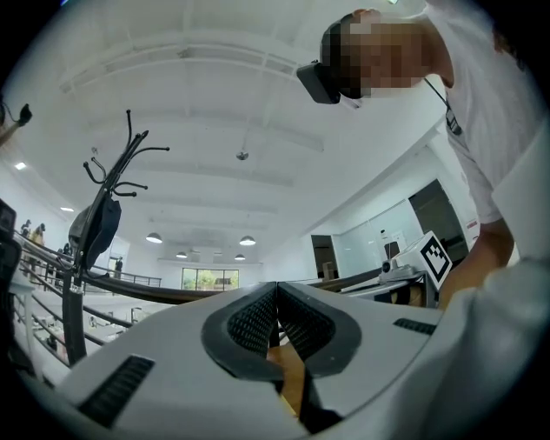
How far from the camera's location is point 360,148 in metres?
2.05

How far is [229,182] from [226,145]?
4.126ft

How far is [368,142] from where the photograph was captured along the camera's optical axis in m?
1.86

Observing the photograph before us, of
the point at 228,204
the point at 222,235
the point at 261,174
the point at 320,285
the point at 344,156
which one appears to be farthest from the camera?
the point at 222,235

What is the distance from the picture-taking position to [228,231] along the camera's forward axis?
614.0cm

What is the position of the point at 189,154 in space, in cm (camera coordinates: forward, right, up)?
(280.9, -217.7, 168.6)

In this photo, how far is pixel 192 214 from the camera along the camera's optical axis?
4.90 m

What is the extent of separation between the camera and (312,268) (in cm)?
400.4

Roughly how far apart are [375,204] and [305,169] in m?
2.52

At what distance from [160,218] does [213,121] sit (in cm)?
494.1

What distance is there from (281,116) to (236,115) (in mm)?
907

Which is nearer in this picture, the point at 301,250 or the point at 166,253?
the point at 301,250

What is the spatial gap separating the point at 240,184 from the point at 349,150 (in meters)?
3.16

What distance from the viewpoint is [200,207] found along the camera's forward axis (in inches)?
181.75

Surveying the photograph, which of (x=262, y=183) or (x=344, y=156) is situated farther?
(x=262, y=183)

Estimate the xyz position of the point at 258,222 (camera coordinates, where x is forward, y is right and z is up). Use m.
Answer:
(6.018, -0.766, -0.101)

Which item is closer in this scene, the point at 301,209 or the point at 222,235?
the point at 301,209

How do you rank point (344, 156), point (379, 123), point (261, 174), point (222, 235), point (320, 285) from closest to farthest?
point (320, 285) < point (379, 123) < point (344, 156) < point (261, 174) < point (222, 235)

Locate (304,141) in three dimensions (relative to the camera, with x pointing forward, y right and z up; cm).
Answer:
(281.7, 70.3, 188.3)

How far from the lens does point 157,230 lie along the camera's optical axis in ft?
16.47

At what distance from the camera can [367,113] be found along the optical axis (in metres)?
1.77

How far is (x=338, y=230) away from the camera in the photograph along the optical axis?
497.7cm

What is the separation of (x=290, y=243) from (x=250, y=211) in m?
2.01
